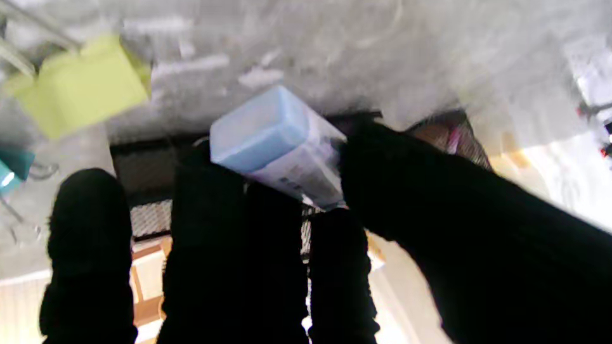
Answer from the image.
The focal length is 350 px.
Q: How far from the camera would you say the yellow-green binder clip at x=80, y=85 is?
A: 13.3cm.
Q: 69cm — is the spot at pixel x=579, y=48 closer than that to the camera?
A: Yes.
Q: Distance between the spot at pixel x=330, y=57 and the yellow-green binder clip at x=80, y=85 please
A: 12.7cm.
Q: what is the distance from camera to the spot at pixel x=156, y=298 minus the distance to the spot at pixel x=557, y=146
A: -38.8cm.
